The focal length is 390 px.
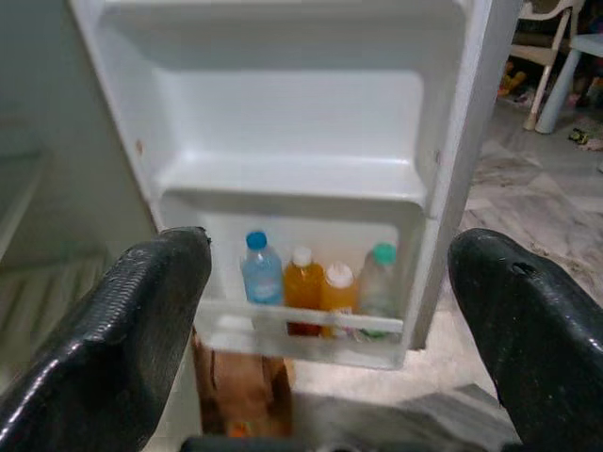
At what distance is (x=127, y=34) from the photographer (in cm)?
37.8

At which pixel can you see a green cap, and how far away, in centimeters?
(383,252), 53.4 centimeters

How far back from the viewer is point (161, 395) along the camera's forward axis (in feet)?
0.243

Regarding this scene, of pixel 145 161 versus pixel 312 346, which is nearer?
pixel 145 161

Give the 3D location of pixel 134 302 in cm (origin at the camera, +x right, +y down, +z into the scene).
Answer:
(-2.8, 1.3, 6.3)

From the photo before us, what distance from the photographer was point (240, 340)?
25.90 inches

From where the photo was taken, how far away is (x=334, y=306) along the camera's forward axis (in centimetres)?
57.2

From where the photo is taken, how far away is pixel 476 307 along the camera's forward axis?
9.1cm

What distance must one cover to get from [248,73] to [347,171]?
156 mm

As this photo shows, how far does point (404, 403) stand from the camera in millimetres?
863

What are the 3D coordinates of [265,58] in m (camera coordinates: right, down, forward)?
(-0.041, -0.178, 0.409)

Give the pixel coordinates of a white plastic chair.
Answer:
[546, 52]

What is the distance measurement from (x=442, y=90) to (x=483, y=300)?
0.339 meters

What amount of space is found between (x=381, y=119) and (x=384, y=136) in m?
0.021

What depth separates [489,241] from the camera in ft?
0.287

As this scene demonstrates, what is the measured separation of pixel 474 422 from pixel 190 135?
0.832 metres

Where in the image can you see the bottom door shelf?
(301,326)

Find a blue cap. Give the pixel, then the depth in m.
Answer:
(256,240), 0.542 m

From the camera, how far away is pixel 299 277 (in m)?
0.556

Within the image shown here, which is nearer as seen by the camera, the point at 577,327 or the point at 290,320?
the point at 577,327

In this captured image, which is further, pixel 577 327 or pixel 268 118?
pixel 268 118
